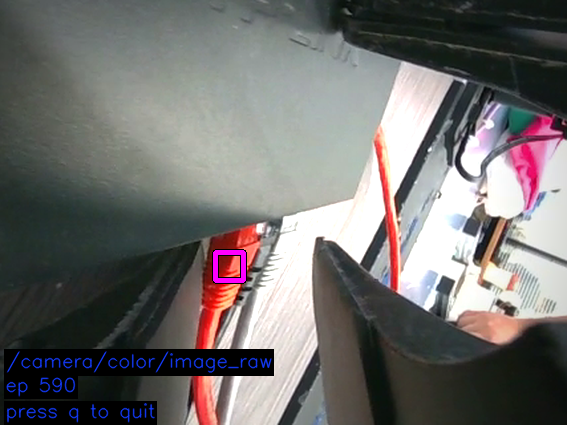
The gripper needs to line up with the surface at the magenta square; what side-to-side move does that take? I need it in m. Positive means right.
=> -0.006
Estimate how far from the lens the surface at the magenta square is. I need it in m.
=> 0.145
